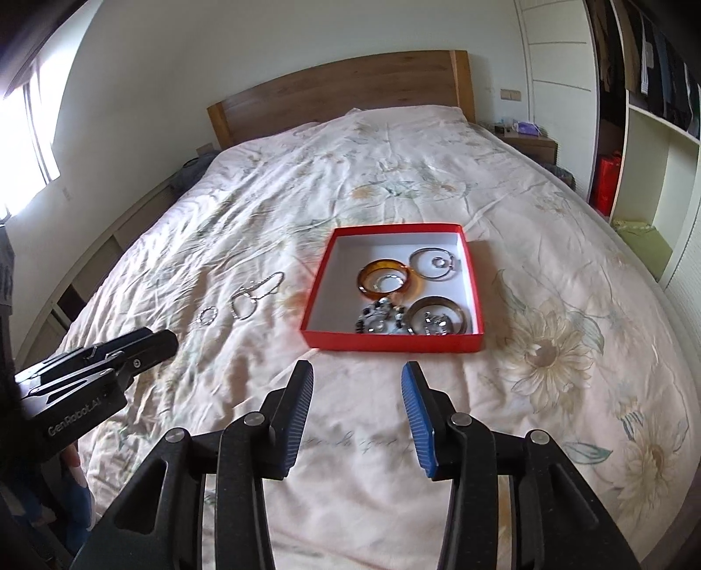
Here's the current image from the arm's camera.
Prompt: Is the spot at pixel x=565, y=146 nearer to the camera than the spot at pixel x=319, y=221, or the other way round?
Response: spot at pixel x=319, y=221

Prompt: Quick check: how far is the spot at pixel x=565, y=146 from the spot at pixel x=500, y=387 (mm)? Roughly is fine.
Response: 1794

Prompt: Of the spot at pixel x=522, y=109 and the spot at pixel x=500, y=387, is the latter farther from the camera? (Y/N)
Response: N

Prompt: depth from camera for the spot at pixel x=484, y=372
In mm, please. Roughly is fine.
Response: 262

Prompt: For this image, determine the depth of the spot at pixel x=345, y=303. In mm, please. Roughly is fine.
Response: 370

Prompt: Quick sanity check: the spot at pixel x=183, y=274 more than 200 mm out from the camera? (Y/N)
Response: Y

Prompt: Tell me the distance between the spot at pixel x=484, y=372 and the spot at pixel x=183, y=274. In mm, please. Roughly is fine.
Response: 603

Prompt: What's the 3D distance the spot at pixel x=319, y=221 to the spot at pixel x=522, y=109 (mm)? Roughly is fine.
Response: 1976

